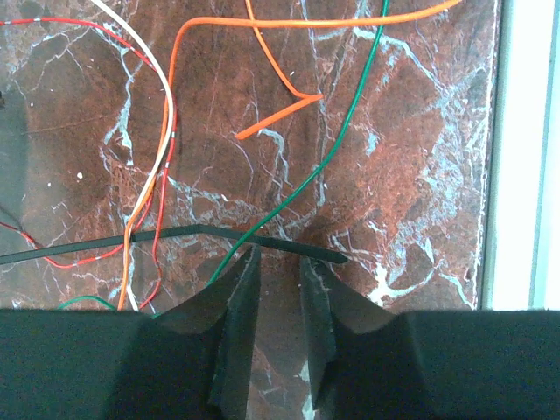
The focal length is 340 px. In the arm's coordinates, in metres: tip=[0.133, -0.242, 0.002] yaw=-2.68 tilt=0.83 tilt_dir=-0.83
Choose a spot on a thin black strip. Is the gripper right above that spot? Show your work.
Thin black strip: at (298, 248)
Where the gripper would land: (274, 247)
Gap right in the picture ≈ 0.012 m
Gap up in the picture ≈ 0.000 m
Picture right, in the arm's axes = (cos(yaw), sin(yaw)) = (cos(-2.68), sin(-2.68)) = (-0.895, -0.445)
Picture up, in the arm's axes = (-sin(yaw), cos(yaw)) = (0.445, -0.895)
Move = gap right × picture right + gap up × picture up = 0.012 × (-0.895, -0.445) + 0.000 × (0.445, -0.895) = (-0.011, -0.005) m
Target = tip + move = (0.133, -0.242) + (-0.011, -0.005) = (0.122, -0.247) m
Length of the move = √((-0.011)² + (-0.005)²) = 0.012 m
Lined up (within 0.02 m)? 0.012 < 0.02, so yes
